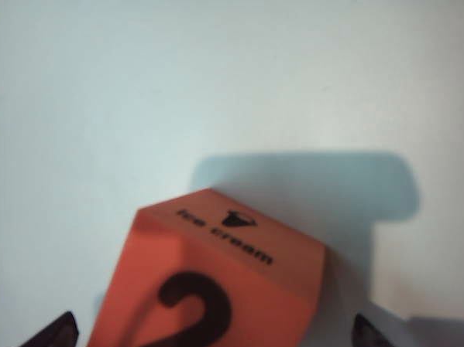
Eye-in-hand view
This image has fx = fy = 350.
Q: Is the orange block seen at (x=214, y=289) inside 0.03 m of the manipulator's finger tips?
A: Yes
